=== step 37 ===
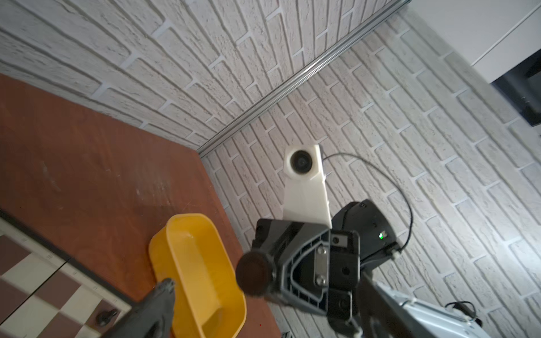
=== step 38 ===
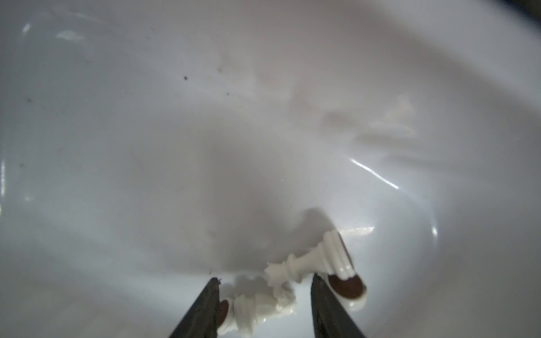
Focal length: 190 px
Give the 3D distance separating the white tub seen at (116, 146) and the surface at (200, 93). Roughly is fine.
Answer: 5 cm
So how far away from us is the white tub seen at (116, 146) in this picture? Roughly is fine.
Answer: 9 cm
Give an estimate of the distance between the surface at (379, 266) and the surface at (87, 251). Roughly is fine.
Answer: 16 cm
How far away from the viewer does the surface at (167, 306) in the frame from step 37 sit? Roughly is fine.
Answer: 8 cm
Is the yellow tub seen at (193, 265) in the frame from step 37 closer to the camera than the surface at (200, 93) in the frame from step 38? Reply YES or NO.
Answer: NO
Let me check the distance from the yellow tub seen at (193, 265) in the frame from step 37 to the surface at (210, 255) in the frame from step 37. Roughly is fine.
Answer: 5 cm
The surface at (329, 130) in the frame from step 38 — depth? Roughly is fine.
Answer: 8 cm
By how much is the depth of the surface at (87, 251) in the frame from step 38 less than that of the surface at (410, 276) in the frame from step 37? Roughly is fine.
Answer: 50 cm
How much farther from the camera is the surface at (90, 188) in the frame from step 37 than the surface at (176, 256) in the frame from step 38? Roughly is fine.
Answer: 23 cm
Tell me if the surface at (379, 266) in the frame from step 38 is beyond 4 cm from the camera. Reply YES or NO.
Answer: YES
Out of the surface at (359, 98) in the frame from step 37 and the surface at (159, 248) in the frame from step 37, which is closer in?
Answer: The surface at (159, 248) in the frame from step 37
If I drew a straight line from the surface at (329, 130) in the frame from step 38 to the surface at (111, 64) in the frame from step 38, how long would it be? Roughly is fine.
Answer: 10 cm
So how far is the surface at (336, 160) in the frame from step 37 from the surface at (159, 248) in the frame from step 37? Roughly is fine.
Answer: 59 cm
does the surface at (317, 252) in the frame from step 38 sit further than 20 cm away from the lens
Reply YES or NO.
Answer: NO
